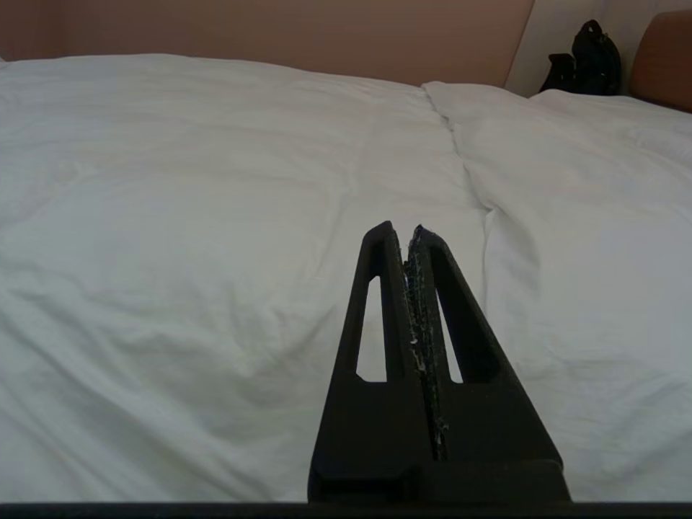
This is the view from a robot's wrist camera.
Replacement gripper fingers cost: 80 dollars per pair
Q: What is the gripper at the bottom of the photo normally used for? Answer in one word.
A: Grasping
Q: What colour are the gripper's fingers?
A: The gripper's fingers are black.
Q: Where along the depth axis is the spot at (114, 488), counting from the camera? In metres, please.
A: about 0.44 m
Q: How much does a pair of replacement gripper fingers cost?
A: 80 dollars
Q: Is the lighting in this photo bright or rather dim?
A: Rather dim
